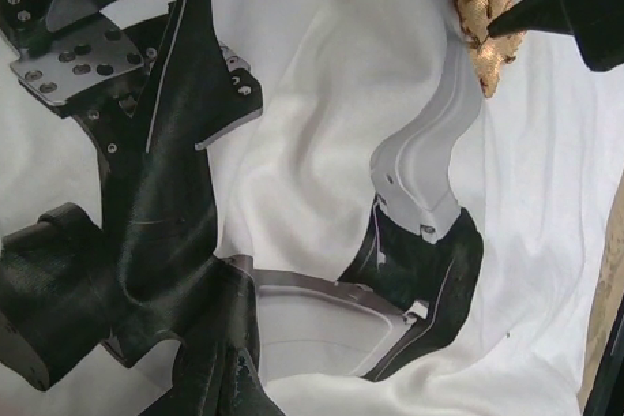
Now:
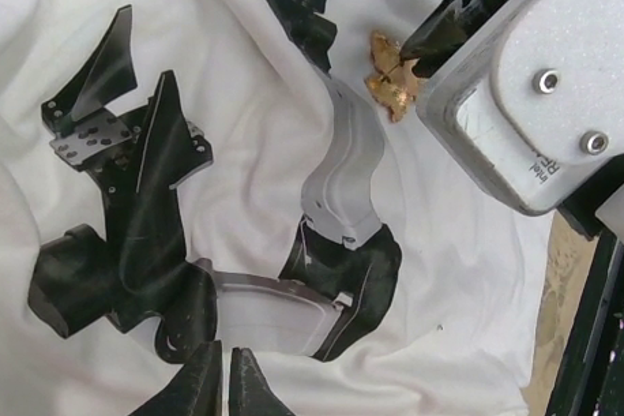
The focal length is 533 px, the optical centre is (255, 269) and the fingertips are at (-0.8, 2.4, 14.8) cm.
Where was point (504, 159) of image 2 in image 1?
out of view
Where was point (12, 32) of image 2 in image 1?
out of view
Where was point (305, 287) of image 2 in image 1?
[373, 293]
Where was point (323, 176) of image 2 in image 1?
[401, 140]
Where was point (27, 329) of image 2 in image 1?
out of view
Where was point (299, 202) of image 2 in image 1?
[368, 176]
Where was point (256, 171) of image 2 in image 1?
[321, 130]
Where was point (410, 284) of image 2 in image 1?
[484, 283]
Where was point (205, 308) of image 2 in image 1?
[247, 329]
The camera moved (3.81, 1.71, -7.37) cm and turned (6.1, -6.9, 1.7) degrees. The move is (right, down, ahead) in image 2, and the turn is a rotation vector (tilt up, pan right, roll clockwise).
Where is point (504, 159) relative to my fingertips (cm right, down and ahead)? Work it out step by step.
Match in image 1: out of view, so can't triangulate
Depth by eye ≈ 12.6 cm
Right of the camera = (x - centre x) · depth / focal length = (504 - 255) · 12.6 / 533 = 5.9 cm
Down from the camera = (y - centre y) · depth / focal length = (159 - 269) · 12.6 / 533 = -2.6 cm
Offset = (right, down, depth) - fingertips = (5.9, -2.6, 12.6) - (-0.8, 2.4, 14.8) = (6.7, -5.0, -2.2) cm
Between the fingers? no
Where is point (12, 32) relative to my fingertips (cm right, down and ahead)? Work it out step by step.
Match in image 1: out of view, so can't triangulate
Depth by eye ≈ 17.9 cm
Right of the camera ≈ -8.3 cm
Down from the camera ≈ -8.1 cm
Offset = (right, down, depth) - fingertips = (-8.3, -8.1, 17.9) - (-0.8, 2.4, 14.8) = (-7.5, -10.5, 3.1) cm
Between the fingers? no
